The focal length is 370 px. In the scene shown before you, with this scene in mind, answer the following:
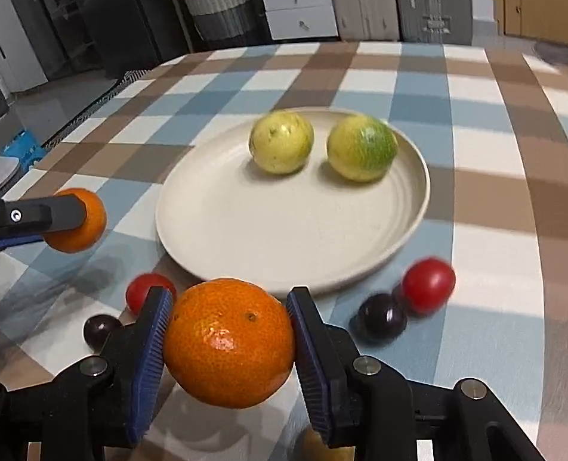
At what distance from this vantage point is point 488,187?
0.836 ft

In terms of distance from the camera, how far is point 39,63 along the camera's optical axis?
7.674ft

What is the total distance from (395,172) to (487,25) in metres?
2.096

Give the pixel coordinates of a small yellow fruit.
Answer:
[321,452]

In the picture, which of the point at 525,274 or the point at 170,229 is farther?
the point at 170,229

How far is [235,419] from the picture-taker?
0.170 m

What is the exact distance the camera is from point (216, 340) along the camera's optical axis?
0.310ft

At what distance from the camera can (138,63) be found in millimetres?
2021

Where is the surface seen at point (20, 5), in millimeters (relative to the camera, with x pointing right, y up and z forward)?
(-1994, 1773, 1895)

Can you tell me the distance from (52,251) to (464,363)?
33.0cm

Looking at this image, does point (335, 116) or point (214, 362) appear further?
point (335, 116)

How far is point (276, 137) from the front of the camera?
10.53 inches

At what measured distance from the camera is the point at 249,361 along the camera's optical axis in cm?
9.4

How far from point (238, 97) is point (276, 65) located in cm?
10.4

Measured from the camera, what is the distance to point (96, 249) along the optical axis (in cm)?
27.7

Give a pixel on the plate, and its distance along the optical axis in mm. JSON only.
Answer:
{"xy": [271, 226], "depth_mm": 261}

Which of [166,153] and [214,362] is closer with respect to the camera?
[214,362]

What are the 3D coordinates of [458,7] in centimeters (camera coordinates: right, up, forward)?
(80.6, 94.0, 125.3)

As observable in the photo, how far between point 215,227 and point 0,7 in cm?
332.3

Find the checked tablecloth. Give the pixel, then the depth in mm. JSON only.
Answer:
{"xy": [509, 214], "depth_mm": 233}
